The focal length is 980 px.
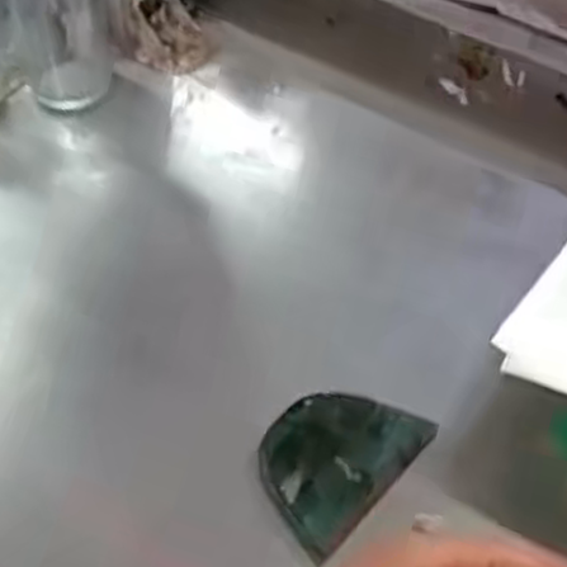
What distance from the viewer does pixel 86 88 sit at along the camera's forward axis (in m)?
0.610

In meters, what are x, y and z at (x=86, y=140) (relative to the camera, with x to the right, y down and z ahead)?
(-0.123, -0.089, 0.611)

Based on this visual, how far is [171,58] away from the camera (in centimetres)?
63.1

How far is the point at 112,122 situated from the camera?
24.19 inches

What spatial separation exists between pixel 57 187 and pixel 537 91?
0.295 metres

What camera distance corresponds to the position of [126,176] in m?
0.609

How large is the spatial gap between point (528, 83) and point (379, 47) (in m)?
0.102

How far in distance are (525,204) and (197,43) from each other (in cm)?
24.1

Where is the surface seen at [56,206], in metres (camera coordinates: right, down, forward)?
(-0.139, -0.047, 0.601)

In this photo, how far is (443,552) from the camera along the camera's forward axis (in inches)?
8.86

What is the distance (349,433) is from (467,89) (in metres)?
0.269

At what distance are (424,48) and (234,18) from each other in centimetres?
15.2

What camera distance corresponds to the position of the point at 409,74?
2.076 feet

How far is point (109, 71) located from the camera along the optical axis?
619 millimetres

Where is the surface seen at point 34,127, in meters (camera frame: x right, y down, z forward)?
(-0.155, -0.097, 0.612)

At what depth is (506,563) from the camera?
224 mm

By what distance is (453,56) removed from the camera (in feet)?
1.965

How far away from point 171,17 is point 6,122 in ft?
0.422
